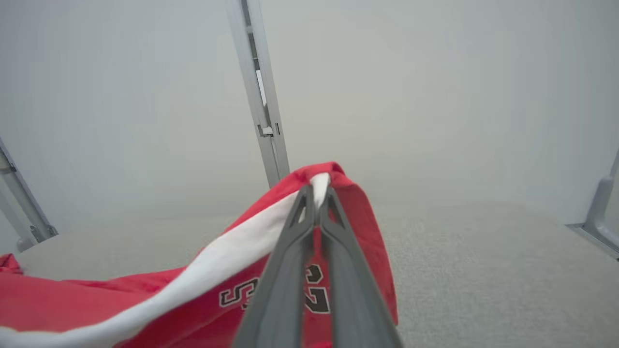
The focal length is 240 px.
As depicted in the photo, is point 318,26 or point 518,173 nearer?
point 318,26

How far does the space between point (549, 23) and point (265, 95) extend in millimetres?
706

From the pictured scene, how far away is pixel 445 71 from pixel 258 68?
48.2 centimetres

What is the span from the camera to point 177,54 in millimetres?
639

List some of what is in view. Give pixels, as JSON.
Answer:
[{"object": "garment", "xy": [202, 295]}]

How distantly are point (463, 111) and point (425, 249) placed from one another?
46.9 cm

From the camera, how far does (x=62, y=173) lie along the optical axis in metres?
0.822

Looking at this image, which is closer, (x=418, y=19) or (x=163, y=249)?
(x=163, y=249)

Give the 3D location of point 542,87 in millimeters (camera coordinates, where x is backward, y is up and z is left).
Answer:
(-578, 216, -587)

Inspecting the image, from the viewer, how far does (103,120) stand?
2.394 ft

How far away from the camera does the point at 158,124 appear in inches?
28.20

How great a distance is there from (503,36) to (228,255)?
29.71 inches

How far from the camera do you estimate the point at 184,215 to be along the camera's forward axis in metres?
0.832

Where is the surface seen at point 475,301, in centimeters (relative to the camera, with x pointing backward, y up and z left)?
(-24.3, -13.4, -17.3)

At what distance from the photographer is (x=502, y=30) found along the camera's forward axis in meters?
0.542

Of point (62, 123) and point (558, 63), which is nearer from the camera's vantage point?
point (558, 63)

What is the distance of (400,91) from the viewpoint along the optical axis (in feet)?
2.030

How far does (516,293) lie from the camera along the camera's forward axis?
0.802 ft
